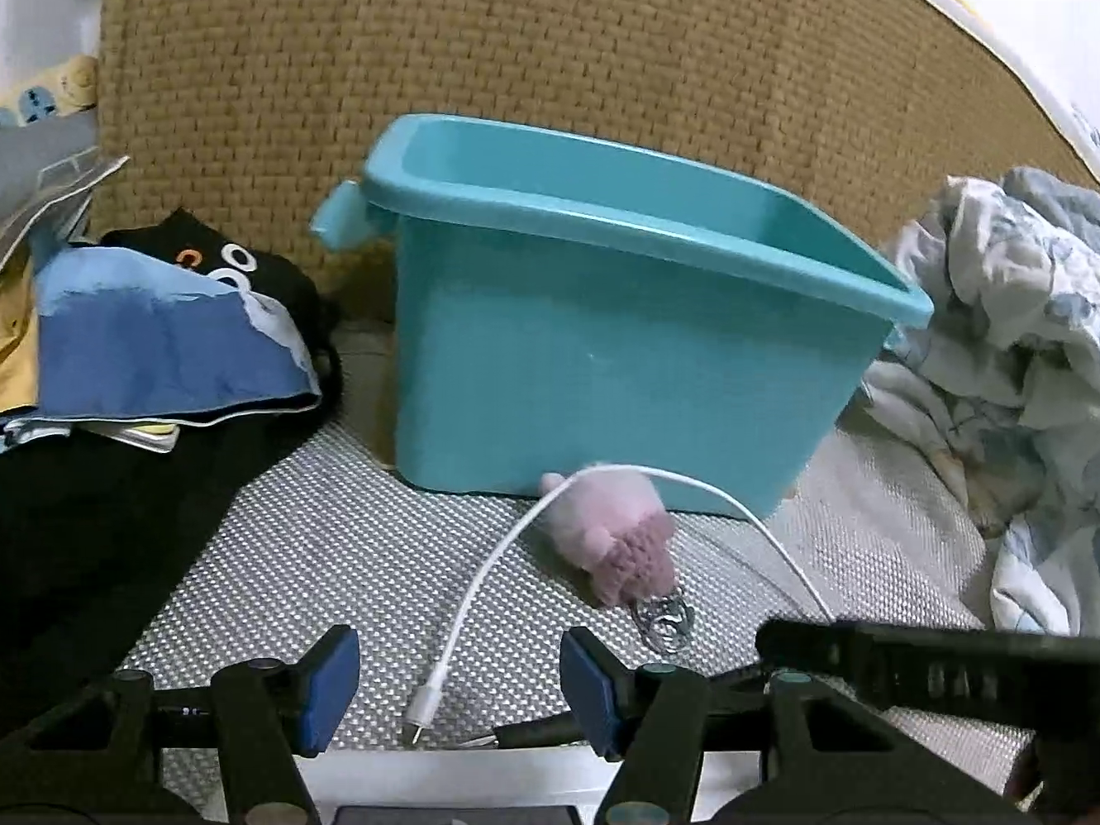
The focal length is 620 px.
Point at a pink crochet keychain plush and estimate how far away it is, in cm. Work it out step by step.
Location: (611, 526)
Edges: (584, 478), (649, 597)
Size in the image = √((649 − 584)² + (597 − 478)²) = 136 px
True size ≈ 5.7 cm
Distance from the camera = focal length × true size / size in the image = 620 × 5.7 / 136 = 26.0 cm
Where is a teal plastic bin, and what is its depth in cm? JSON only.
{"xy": [597, 298], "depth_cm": 22.3}
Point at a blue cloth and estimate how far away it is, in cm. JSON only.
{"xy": [137, 336], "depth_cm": 26.9}
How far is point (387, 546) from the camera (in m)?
0.272
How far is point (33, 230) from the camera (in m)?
0.251
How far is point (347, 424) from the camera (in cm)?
34.2
